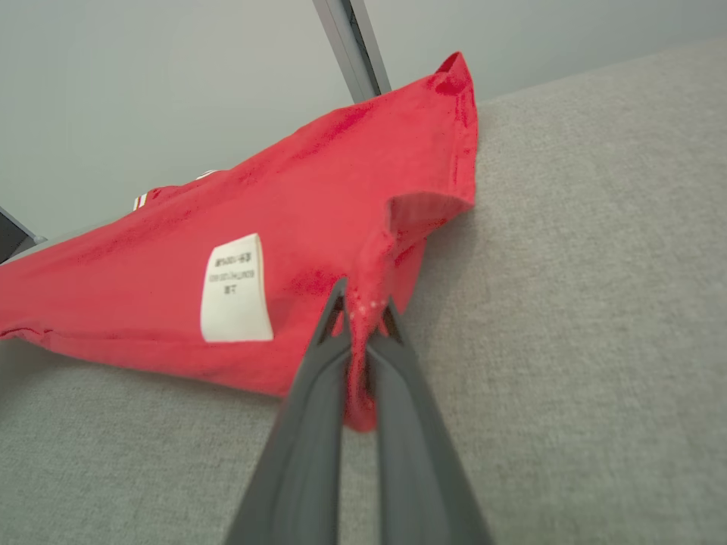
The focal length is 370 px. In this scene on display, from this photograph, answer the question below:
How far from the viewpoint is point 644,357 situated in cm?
12.3

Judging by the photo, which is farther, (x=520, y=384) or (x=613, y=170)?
(x=613, y=170)

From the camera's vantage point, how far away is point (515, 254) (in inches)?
6.72

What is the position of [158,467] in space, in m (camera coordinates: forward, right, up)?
(0.162, -0.091, -0.087)

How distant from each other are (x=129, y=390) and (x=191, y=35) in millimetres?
569

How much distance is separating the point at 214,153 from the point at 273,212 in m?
0.547

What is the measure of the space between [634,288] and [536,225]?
5.2cm

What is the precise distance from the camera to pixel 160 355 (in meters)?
0.190

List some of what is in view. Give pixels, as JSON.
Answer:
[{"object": "white label", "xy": [235, 288]}]

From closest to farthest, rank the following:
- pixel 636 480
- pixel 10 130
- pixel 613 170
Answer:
1. pixel 636 480
2. pixel 613 170
3. pixel 10 130

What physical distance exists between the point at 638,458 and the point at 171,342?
20.1cm

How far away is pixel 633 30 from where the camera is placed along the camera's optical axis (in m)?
0.469

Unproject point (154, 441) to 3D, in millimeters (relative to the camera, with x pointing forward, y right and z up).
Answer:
(172, -98, -80)

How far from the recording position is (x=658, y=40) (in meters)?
0.470

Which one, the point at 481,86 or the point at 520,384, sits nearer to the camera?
the point at 520,384

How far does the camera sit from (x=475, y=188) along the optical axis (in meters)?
0.214

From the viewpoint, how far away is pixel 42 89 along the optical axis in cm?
64.8

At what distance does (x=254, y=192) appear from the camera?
0.272m
